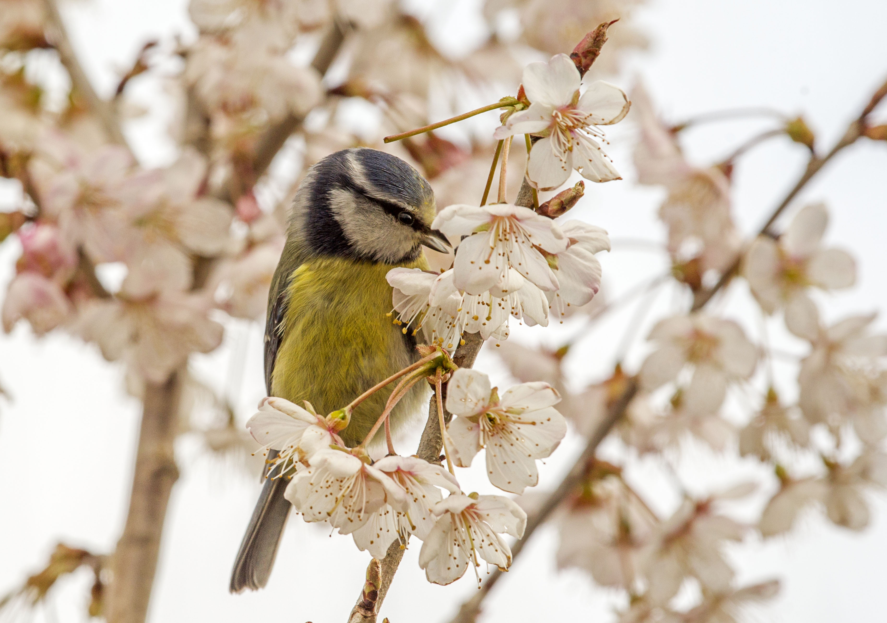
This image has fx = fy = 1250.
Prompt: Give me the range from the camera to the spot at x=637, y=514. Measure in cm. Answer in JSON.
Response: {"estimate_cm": 39.8}

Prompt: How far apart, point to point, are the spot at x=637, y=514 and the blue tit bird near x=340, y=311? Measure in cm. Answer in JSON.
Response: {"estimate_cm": 12.0}

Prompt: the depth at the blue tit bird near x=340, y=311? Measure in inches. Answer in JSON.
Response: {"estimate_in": 13.8}

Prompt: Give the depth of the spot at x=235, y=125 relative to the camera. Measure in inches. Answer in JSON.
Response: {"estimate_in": 16.4}

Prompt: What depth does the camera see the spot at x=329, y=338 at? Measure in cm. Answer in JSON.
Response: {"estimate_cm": 35.1}

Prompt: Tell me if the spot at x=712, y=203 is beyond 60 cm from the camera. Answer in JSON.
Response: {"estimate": false}

